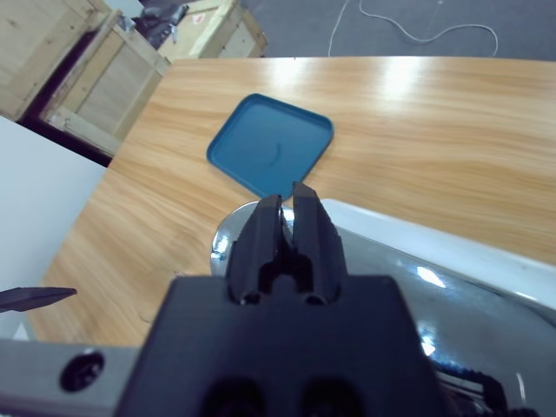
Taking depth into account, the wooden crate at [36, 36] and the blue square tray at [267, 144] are 74.7 centimetres apart.
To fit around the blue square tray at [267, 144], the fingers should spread 16.8 centimetres.
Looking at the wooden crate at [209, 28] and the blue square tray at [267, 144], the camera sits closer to the blue square tray.
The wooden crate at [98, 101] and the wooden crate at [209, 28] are 56.1 centimetres apart.
